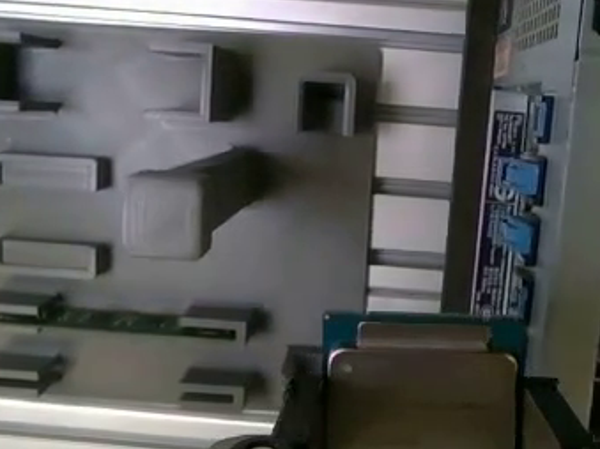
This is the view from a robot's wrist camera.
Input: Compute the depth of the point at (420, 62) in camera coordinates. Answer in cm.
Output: Looks like 36.3 centimeters.
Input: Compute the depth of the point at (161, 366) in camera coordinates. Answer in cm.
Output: Looks like 40.3 centimeters.
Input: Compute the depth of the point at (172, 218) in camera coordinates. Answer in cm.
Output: Looks like 24.5 centimeters.
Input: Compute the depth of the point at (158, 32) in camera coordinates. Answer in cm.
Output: Looks like 37.3 centimeters.
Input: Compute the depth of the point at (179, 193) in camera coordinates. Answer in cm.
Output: Looks like 24.3 centimeters.
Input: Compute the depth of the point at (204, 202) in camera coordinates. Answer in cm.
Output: Looks like 24.6 centimeters.
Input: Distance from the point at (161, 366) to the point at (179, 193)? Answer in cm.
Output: About 18.7 centimeters, straight-line.
